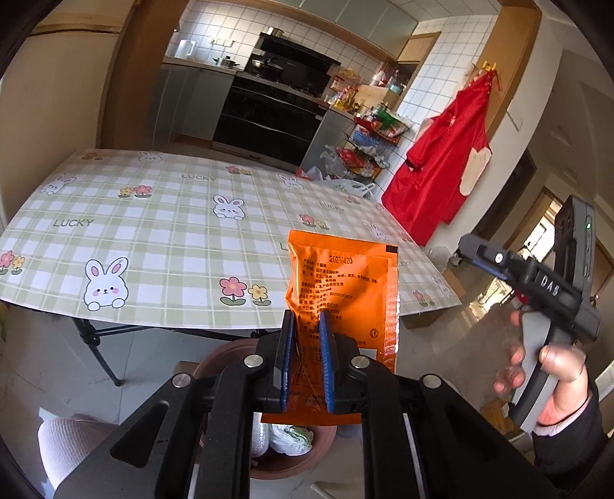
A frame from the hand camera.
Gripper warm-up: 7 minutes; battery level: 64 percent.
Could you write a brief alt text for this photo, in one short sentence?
A gripper holds up a shiny packet in front of a table in a kitchen area.
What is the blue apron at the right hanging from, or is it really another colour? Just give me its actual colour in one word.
Red
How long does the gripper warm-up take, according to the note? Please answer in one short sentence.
The gripper warm-up takes 7 minutes.
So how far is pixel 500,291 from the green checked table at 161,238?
4.428 m
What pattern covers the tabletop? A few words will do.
Pale green and white checks with bunnies and flowers
